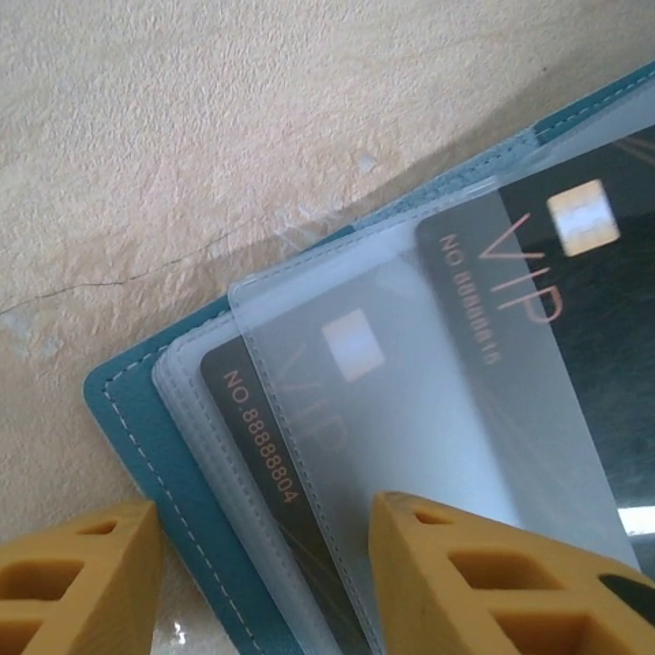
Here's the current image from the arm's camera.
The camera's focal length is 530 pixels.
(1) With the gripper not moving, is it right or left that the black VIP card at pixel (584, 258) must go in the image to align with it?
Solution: left
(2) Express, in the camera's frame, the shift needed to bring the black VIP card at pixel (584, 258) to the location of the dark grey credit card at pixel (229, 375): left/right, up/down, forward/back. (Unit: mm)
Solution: left by 66 / down by 21 / back by 10
